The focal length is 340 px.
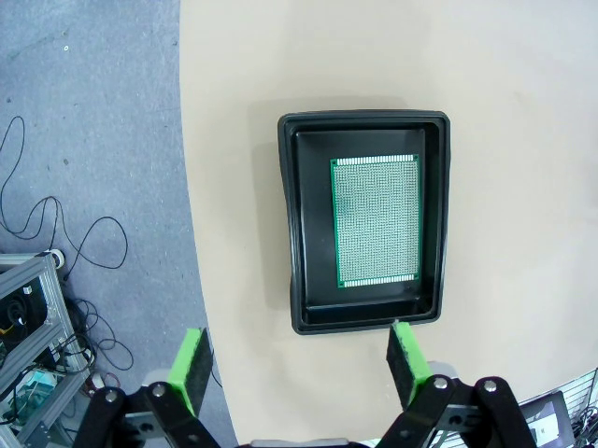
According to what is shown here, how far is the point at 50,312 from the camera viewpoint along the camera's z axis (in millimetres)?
1092

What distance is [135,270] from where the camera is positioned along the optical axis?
48.09 inches

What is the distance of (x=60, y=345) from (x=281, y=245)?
1.365 metres

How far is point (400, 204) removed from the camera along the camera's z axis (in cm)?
29.2

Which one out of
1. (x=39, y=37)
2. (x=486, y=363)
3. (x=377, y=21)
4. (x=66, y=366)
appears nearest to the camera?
(x=377, y=21)

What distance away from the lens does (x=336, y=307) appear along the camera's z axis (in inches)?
12.42

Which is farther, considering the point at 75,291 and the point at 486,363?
the point at 75,291

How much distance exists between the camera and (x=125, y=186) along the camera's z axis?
3.719 feet

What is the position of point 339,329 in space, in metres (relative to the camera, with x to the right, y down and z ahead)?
(0.037, 0.092, 0.296)

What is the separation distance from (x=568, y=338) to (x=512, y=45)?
39.0 centimetres

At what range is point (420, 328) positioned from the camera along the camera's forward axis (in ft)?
1.079

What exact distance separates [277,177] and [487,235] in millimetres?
216

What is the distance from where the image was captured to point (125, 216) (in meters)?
1.164

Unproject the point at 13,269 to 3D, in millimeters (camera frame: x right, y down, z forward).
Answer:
(-1007, 143, 878)

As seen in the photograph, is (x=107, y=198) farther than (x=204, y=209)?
Yes

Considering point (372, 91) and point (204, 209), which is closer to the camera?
point (372, 91)

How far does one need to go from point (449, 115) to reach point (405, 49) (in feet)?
0.233

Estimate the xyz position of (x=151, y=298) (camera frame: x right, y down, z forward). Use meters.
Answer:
(-0.593, 0.280, 1.255)

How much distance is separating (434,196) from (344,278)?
11.0 centimetres

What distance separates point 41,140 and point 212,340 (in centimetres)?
130.8

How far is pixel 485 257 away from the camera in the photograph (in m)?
0.311

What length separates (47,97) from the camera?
1019 mm

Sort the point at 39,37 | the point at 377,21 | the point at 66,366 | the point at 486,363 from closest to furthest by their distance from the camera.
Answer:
the point at 377,21 < the point at 486,363 < the point at 39,37 < the point at 66,366
